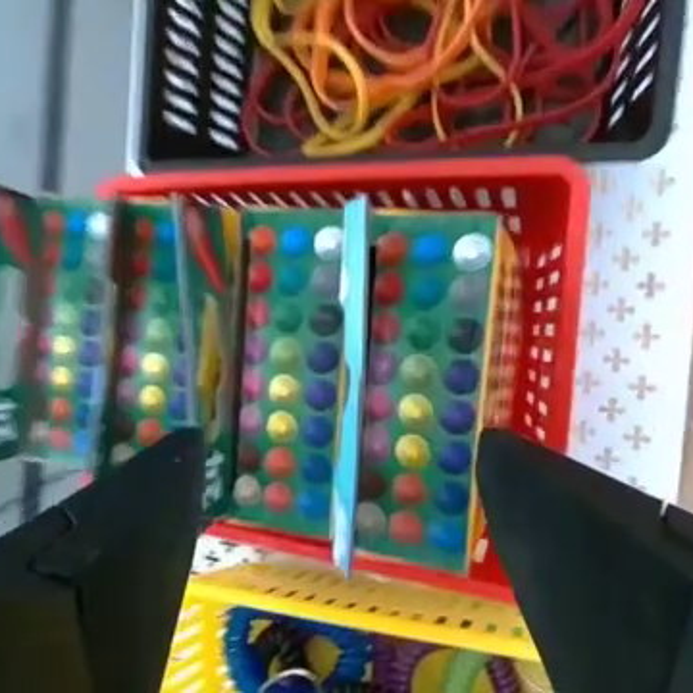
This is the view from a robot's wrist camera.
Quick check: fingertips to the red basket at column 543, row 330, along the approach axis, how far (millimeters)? 59 mm.
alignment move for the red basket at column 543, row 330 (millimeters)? Right: 57 mm; up: 5 mm.
